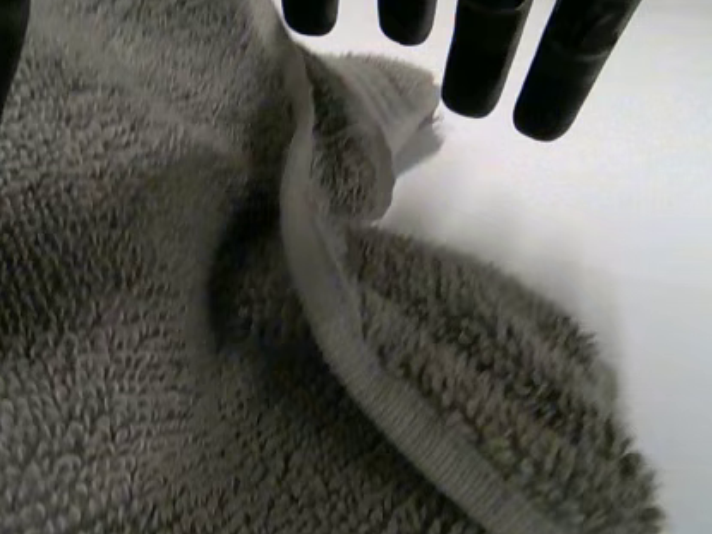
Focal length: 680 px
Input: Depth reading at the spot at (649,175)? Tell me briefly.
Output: Somewhere near 32.9 centimetres.
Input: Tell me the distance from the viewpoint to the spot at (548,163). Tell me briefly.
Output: Approximately 33.1 centimetres.
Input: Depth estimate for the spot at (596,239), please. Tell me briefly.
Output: Maybe 29.2 centimetres.
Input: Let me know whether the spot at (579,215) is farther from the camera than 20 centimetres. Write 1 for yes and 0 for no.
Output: 1
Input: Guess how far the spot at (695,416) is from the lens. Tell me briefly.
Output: 23.3 centimetres from the camera.
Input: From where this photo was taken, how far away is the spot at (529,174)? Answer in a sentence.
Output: It's 32.3 centimetres away.
